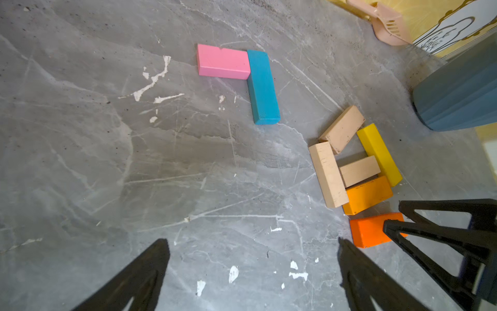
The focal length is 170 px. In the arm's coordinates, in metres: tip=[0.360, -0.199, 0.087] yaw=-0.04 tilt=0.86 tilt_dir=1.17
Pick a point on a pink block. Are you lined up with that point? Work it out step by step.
Pink block: pixel (223, 62)
Where the gripper would land if lowered straight down: (218, 234)
Offset right in the picture ≈ -0.008 m (measured in the arm's xy plane; from this camera angle, the point appears right of the landing spot)
Offset up in the picture ≈ 0.171 m
Picture right, in the arm's axes = (cos(yaw), sin(yaw)) = (cos(-0.04), sin(-0.04)) = (0.999, -0.040)
Picture up, in the arm's axes = (-sin(yaw), cos(yaw)) = (0.040, 0.999)
Move = offset right × picture right + offset up × picture up = -0.008 × (0.999, -0.040) + 0.171 × (0.040, 0.999) = (-0.001, 0.171) m
New position = tip + move = (0.360, -0.199) + (-0.001, 0.171) = (0.359, -0.028) m
Distance to move = √((-0.001)² + 0.171²) = 0.171 m
Lined up (within 0.02 m)? 0.171 ≥ 0.02, so no
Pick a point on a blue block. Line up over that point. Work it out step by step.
Blue block: pixel (262, 86)
Where the gripper would land if lowered straight down: (218, 234)
Offset right in the picture ≈ 0.041 m
Offset up in the picture ≈ 0.153 m
Picture right, in the arm's axes = (cos(yaw), sin(yaw)) = (cos(-0.04), sin(-0.04)) = (0.999, -0.040)
Picture up, in the arm's axes = (-sin(yaw), cos(yaw)) = (0.040, 0.999)
Move = offset right × picture right + offset up × picture up = 0.041 × (0.999, -0.040) + 0.153 × (0.040, 0.999) = (0.047, 0.151) m
New position = tip + move = (0.360, -0.199) + (0.047, 0.151) = (0.407, -0.048) m
Distance to move = √(0.047² + 0.151²) = 0.158 m
Already lined up (within 0.02 m)? 0.158 ≥ 0.02, so no
